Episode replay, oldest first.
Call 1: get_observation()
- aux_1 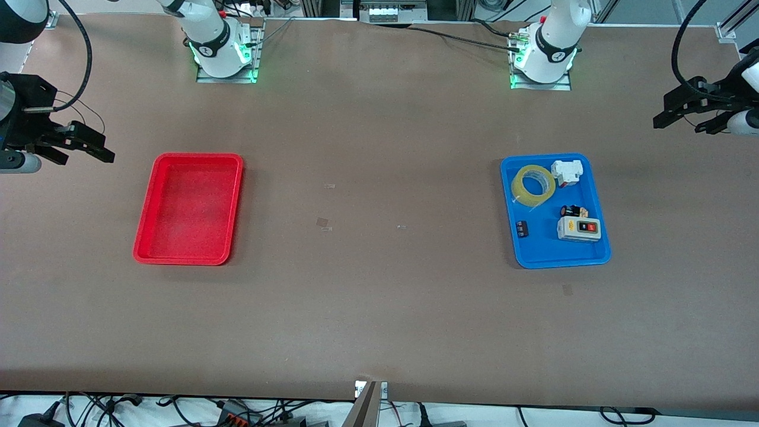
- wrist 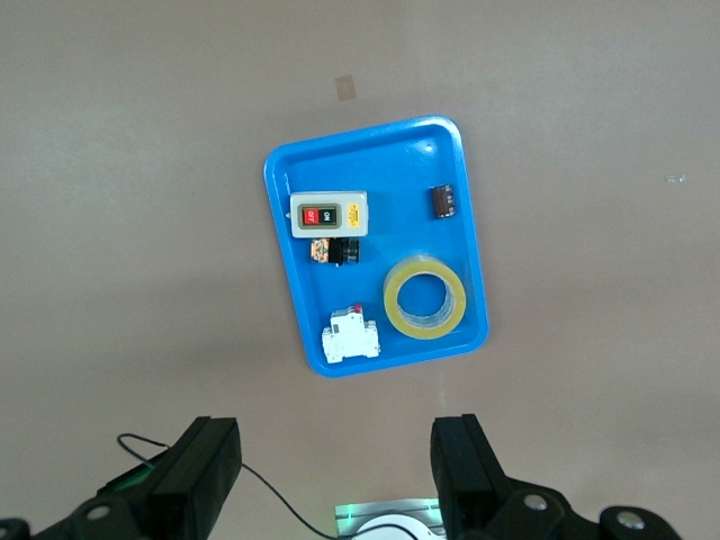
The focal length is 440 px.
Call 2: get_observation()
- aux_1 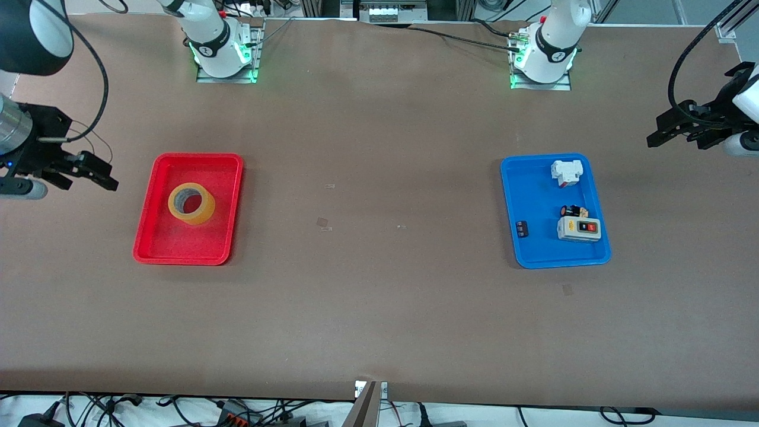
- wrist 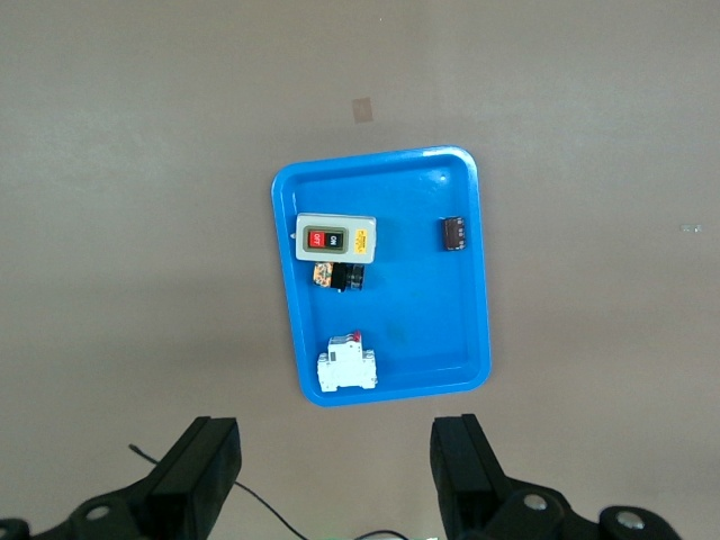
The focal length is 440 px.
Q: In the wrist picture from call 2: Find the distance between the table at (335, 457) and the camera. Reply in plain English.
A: Estimated at 0.655 m.
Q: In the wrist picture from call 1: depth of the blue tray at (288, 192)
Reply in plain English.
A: Maybe 0.597 m.
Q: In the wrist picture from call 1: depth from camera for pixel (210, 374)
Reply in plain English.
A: It's roughly 0.663 m from the lens.
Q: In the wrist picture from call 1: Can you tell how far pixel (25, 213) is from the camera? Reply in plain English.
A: 0.608 m.
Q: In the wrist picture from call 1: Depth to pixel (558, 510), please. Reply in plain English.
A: It's roughly 0.116 m from the lens.
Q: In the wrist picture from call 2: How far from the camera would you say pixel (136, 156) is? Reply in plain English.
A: Somewhere near 0.572 m.
